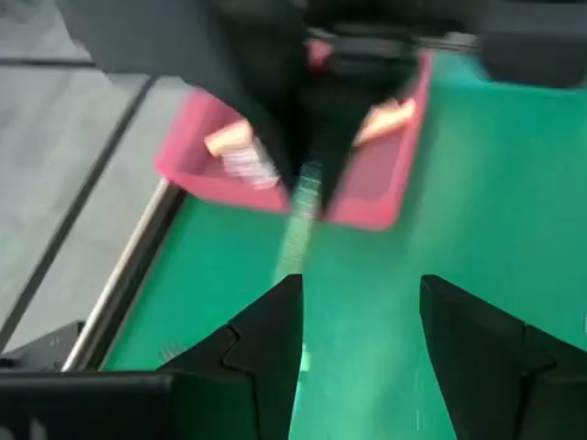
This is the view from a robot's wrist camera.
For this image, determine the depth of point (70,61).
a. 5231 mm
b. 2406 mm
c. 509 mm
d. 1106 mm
b. 2406 mm
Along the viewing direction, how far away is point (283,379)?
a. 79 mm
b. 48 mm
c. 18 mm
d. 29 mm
a. 79 mm
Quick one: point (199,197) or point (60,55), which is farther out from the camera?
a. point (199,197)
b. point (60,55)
b. point (60,55)
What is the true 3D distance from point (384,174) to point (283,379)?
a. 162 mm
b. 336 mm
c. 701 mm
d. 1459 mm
b. 336 mm
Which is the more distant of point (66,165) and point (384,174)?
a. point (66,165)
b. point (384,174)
a. point (66,165)
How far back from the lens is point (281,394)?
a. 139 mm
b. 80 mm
b. 80 mm
